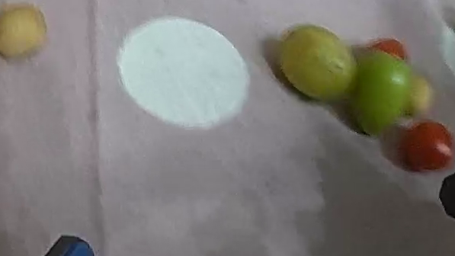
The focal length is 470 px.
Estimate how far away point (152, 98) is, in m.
0.215
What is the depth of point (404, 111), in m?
0.248
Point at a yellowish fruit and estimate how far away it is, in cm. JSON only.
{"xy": [20, 30], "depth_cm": 18.3}
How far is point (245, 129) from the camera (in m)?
0.226
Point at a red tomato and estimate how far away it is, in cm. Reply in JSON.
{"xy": [427, 144], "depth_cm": 24.3}
